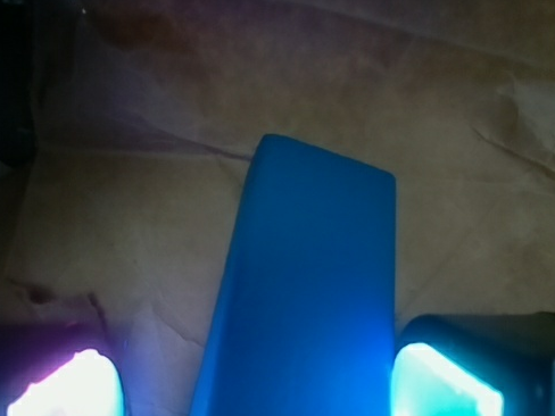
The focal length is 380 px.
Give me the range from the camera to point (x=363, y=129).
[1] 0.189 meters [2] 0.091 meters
[2] 0.091 meters
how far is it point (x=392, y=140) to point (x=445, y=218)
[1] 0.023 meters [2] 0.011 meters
[1] 0.023 meters
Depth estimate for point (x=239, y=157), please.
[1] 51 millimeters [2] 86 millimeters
[2] 86 millimeters
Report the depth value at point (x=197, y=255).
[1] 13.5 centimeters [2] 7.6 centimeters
[2] 7.6 centimeters
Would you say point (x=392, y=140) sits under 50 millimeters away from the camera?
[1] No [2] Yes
[1] No
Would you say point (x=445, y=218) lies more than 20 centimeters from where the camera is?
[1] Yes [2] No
[2] No
